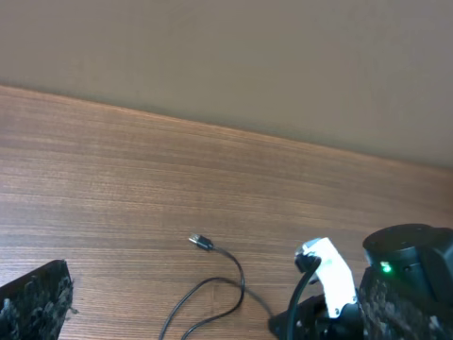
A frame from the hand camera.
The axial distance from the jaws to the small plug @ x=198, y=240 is 27.0 cm.
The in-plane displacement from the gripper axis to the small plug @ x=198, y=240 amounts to 2.9 cm left and 20.3 cm down.
